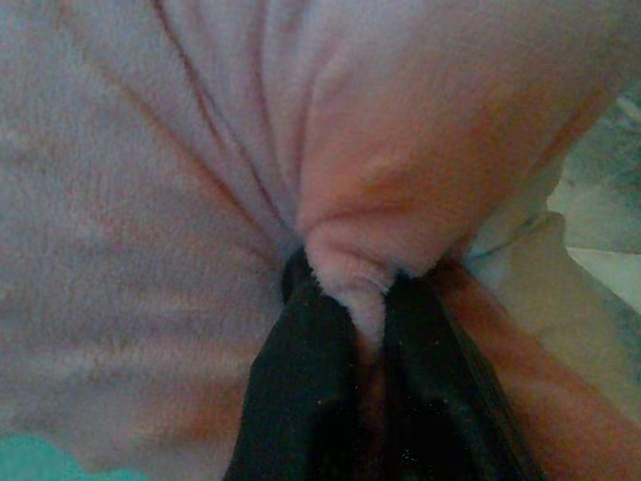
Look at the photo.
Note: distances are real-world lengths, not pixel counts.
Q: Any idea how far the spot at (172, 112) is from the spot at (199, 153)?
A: 0.009 m
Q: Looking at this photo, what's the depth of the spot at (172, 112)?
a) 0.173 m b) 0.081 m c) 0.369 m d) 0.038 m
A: b
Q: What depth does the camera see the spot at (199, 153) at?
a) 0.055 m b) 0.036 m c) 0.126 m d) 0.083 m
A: d
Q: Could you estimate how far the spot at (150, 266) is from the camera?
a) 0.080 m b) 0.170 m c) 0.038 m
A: a
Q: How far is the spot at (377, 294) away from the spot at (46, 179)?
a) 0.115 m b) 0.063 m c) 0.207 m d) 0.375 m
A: b
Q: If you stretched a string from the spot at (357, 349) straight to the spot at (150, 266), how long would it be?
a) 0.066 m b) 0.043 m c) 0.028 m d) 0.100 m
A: b
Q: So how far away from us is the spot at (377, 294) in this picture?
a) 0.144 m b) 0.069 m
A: b
